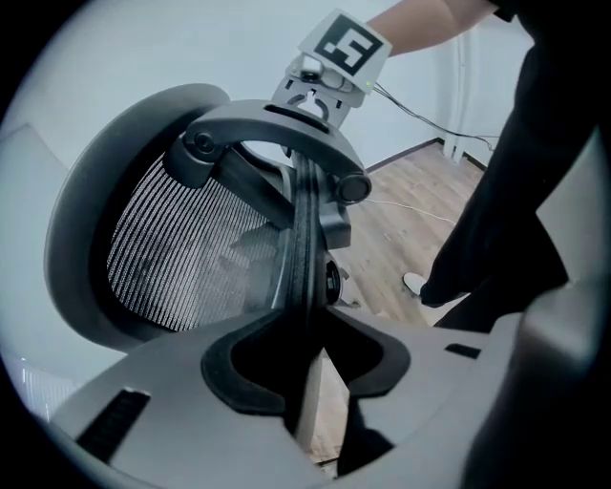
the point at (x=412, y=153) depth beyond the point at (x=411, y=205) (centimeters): 30
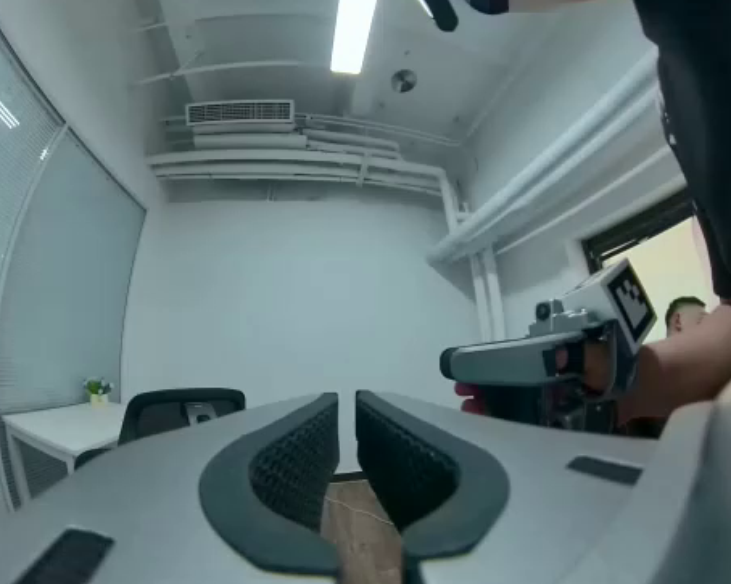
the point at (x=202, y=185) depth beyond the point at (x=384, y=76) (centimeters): 38
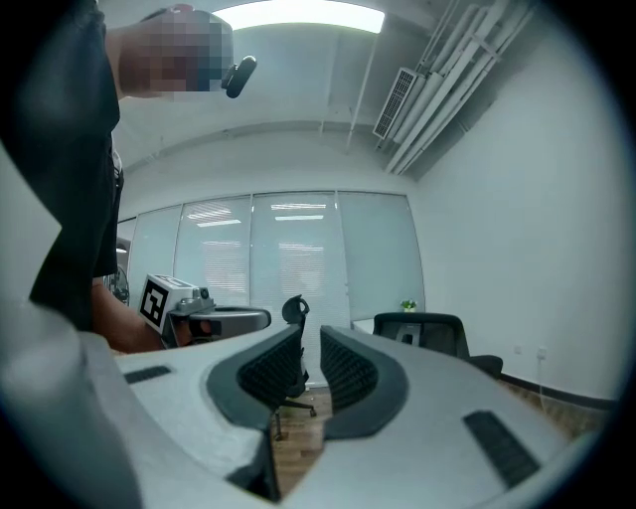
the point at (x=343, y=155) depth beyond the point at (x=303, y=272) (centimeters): 33
